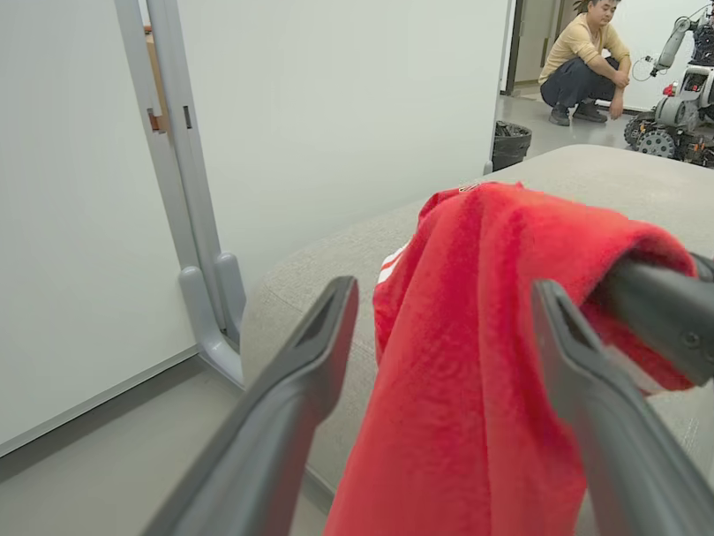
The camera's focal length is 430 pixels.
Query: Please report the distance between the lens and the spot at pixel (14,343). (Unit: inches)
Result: Roughly 26.0 in
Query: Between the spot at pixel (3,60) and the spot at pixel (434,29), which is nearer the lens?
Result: The spot at pixel (3,60)
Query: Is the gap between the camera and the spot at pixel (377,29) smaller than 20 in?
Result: No
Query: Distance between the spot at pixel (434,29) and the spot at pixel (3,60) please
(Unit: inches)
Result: Roughly 33.2 in
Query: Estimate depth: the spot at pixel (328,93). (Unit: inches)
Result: Roughly 35.0 in
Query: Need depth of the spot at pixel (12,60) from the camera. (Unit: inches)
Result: Roughly 22.0 in
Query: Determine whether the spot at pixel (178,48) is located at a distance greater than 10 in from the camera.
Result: Yes
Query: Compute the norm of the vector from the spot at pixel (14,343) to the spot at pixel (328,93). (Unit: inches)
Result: Roughly 25.8 in
